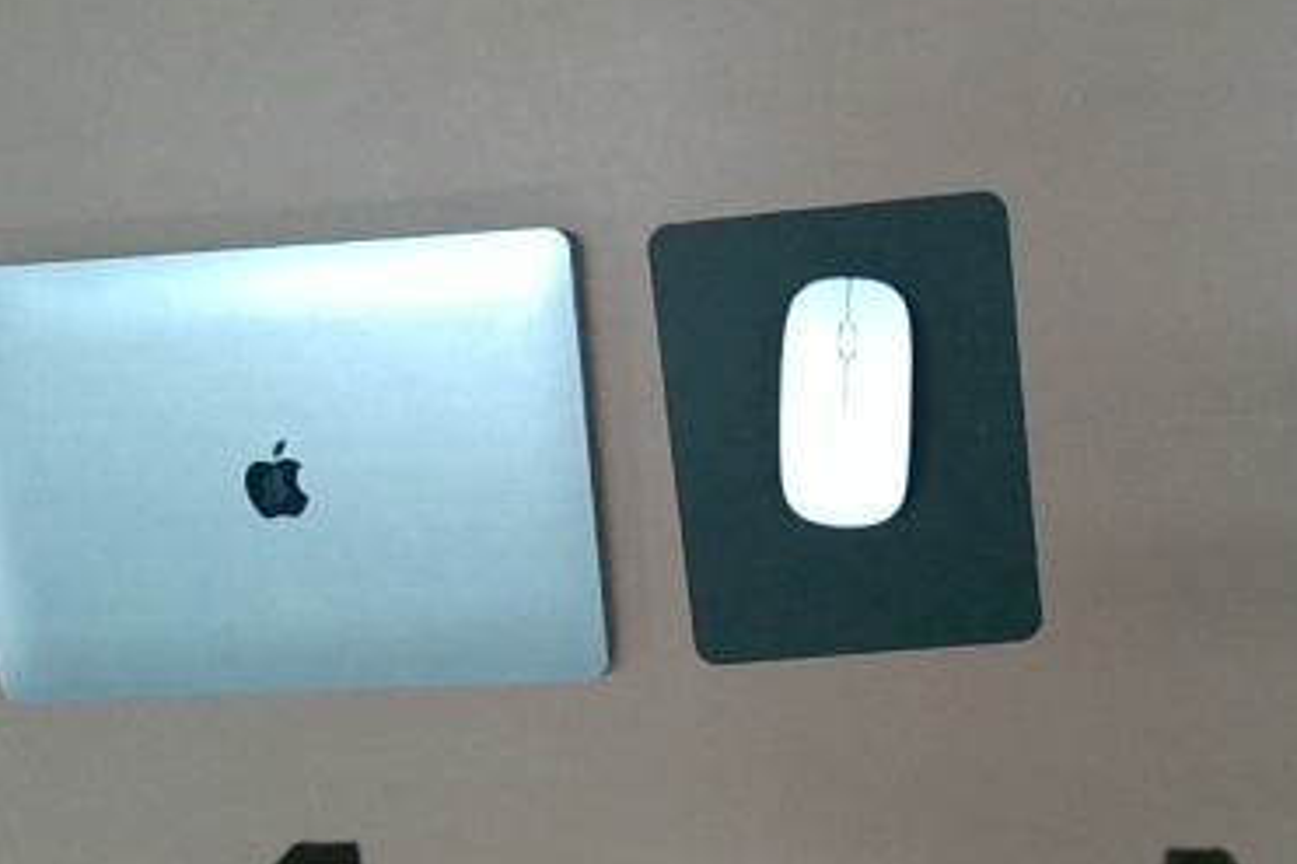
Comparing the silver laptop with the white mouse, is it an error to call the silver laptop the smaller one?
yes
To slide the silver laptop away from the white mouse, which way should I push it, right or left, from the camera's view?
left
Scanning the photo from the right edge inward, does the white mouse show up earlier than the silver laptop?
yes
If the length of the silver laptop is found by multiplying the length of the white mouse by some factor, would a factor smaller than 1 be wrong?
yes
